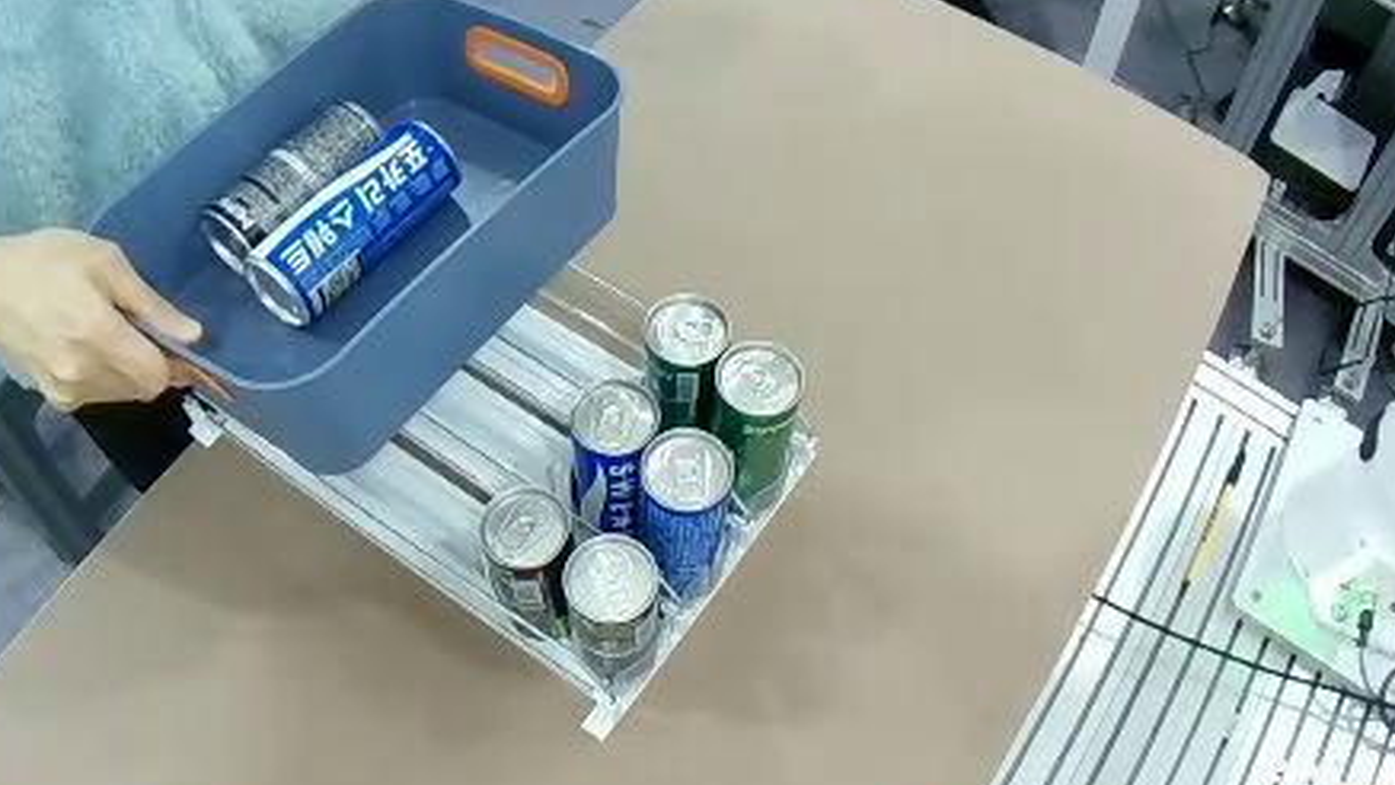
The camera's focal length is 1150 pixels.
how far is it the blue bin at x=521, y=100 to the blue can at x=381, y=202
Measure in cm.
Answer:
12.5 centimeters
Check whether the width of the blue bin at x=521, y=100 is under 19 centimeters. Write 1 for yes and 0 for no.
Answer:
0
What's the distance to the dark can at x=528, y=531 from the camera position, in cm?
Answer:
63.5 centimeters
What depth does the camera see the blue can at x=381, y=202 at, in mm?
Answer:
624 millimeters
